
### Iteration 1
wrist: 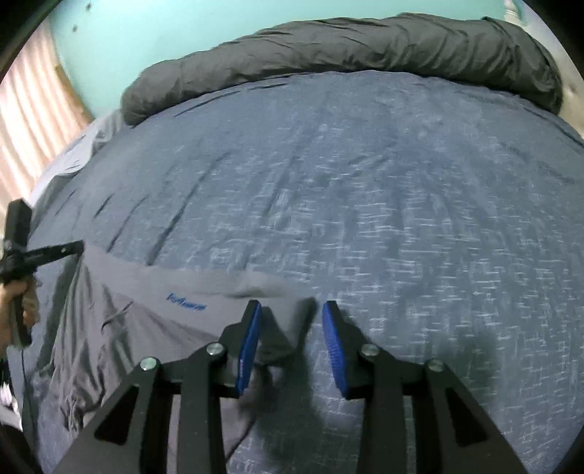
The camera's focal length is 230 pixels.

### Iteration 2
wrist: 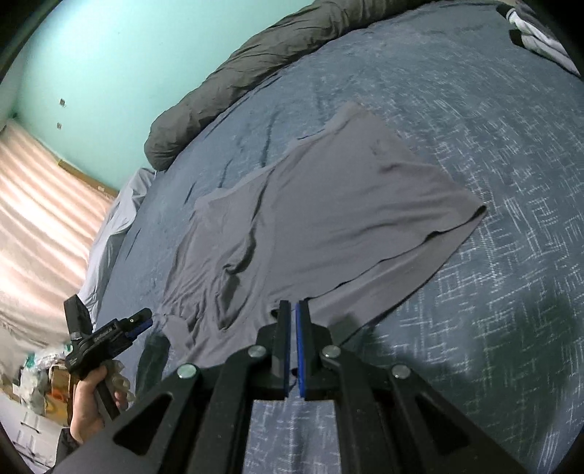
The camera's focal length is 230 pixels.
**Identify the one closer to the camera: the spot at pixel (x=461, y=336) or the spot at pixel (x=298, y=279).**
The spot at pixel (x=461, y=336).

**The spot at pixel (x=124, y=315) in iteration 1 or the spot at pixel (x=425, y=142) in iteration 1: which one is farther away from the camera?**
The spot at pixel (x=425, y=142) in iteration 1.

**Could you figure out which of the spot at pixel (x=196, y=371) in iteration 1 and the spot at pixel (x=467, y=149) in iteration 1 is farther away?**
The spot at pixel (x=467, y=149) in iteration 1.

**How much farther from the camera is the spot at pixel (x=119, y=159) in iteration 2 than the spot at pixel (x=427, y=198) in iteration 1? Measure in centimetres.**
115.6 cm.

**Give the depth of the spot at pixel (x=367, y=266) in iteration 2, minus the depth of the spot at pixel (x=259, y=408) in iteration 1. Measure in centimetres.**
4.5 cm.

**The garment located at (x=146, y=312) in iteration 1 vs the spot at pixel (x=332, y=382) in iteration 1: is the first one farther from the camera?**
Yes.

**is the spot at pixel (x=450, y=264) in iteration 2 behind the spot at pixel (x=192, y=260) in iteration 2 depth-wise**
No.

